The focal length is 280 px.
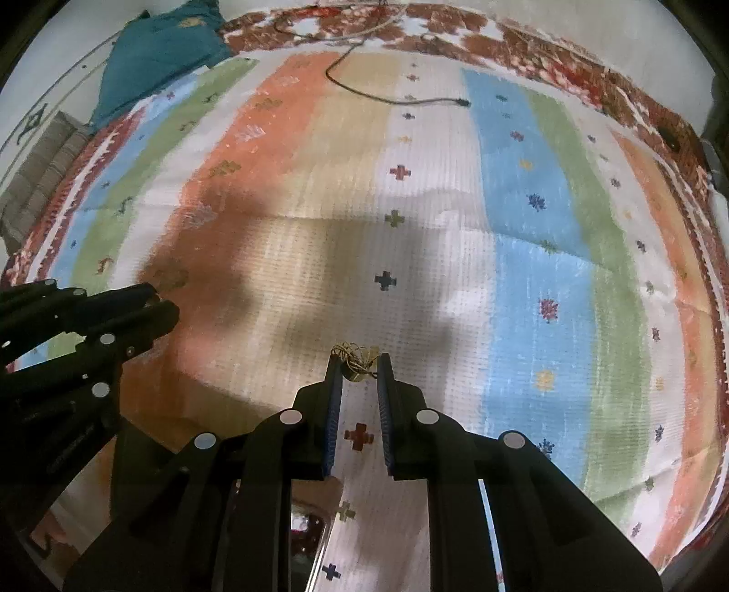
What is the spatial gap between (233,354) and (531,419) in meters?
0.227

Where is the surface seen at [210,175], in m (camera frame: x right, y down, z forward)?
(-0.169, -0.136, 0.255)

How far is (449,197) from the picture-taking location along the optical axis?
23.3 centimetres

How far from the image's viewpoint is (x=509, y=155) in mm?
259

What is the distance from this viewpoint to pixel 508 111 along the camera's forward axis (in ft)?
0.981

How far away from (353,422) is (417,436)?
111 millimetres

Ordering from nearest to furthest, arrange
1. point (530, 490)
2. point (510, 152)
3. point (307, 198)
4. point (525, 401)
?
point (530, 490) < point (525, 401) < point (307, 198) < point (510, 152)

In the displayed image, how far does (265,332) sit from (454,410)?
14.5 cm

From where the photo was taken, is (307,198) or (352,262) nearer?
(352,262)

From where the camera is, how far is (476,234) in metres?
0.217

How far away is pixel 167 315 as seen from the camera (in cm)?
11.6

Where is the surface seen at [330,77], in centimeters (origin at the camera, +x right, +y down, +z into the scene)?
(-4.9, -33.0, 32.1)

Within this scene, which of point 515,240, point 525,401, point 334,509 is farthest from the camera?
point 515,240

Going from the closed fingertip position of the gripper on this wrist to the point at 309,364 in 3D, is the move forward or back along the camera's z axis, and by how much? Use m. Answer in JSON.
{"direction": "forward", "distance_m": 0.060}

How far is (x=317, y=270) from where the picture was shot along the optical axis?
215 mm

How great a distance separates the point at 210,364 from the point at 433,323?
16.9 centimetres

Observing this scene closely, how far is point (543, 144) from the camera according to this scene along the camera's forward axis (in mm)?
274

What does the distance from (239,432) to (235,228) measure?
172 millimetres

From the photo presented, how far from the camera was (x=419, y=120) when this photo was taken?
28.0 cm

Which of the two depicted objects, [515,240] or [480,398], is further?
[515,240]

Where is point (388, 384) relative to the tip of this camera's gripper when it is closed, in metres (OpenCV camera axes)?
(0.008, -0.005, -0.032)

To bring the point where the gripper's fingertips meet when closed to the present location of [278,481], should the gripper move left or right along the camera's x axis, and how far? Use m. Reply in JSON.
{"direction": "left", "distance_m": 0.021}

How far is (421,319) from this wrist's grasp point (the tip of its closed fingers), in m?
0.081

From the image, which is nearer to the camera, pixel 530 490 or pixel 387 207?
pixel 530 490

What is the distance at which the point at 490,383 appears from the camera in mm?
178

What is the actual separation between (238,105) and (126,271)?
277 millimetres

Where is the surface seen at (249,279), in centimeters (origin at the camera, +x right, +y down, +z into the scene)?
(-9.2, -1.5, 21.2)
